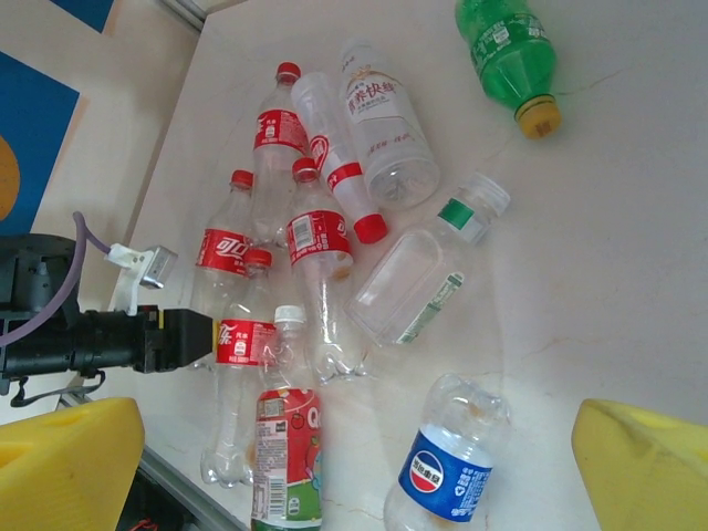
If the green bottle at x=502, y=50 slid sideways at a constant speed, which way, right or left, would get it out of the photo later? Left.
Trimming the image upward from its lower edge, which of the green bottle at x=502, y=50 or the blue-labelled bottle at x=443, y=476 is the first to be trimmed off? The blue-labelled bottle.
